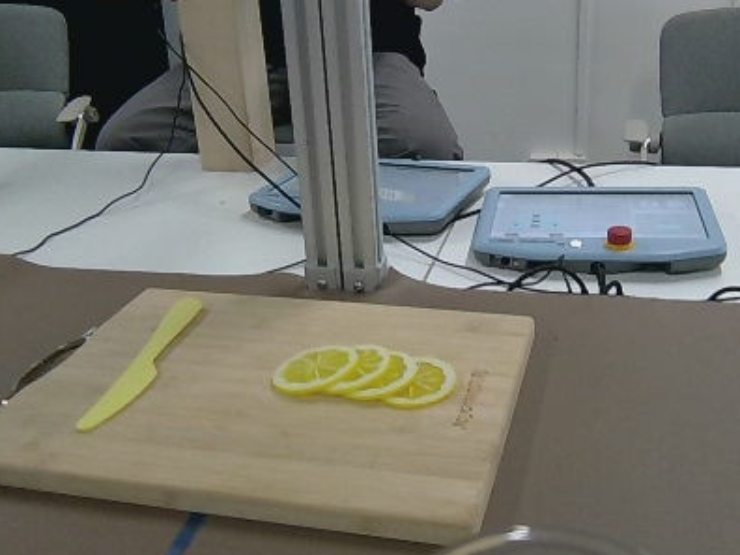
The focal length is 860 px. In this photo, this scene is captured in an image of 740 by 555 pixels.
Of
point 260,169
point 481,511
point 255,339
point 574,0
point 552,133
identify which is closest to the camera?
point 481,511

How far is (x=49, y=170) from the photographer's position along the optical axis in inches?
59.67

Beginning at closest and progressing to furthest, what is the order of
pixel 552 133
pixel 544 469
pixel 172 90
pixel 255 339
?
pixel 544 469
pixel 255 339
pixel 172 90
pixel 552 133

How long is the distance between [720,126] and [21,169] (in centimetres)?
152.1

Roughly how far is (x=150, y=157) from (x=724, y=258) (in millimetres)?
999

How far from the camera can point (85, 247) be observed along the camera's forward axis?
3.887ft

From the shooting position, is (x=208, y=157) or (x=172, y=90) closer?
(x=208, y=157)

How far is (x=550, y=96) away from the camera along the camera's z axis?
255.8cm

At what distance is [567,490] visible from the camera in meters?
0.50

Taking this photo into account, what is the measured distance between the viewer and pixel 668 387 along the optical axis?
23.06 inches

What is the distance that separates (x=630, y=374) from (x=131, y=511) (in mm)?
339

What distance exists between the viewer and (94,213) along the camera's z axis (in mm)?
1304

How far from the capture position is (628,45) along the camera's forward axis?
7.997 feet

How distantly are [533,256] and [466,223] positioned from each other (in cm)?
17.8

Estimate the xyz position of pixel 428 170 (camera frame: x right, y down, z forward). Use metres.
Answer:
(0.088, -0.159, 1.284)

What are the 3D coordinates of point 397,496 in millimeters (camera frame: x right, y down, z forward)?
(15, 120, 481)

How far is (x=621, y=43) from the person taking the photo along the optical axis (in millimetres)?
2441

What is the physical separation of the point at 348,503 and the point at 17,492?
0.682ft

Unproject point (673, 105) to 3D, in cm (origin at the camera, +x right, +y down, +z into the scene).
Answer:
(75.0, -42.6, 206.6)

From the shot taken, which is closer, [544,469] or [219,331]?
[544,469]

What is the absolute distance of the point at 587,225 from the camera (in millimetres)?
1060

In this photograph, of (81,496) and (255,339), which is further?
(255,339)

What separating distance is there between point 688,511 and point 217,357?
338 millimetres
